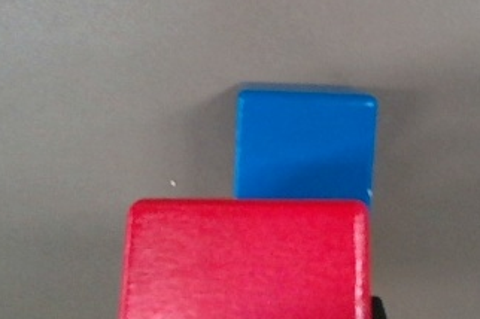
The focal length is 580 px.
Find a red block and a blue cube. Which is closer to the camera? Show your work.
Red block: pixel (240, 318), depth ≈ 11.7 cm
Blue cube: pixel (307, 146), depth ≈ 20.6 cm
Compare the depths: 11.7 < 20.6
Answer: red block
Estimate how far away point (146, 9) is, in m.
0.239
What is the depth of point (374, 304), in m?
0.151
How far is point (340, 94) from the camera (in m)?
0.207
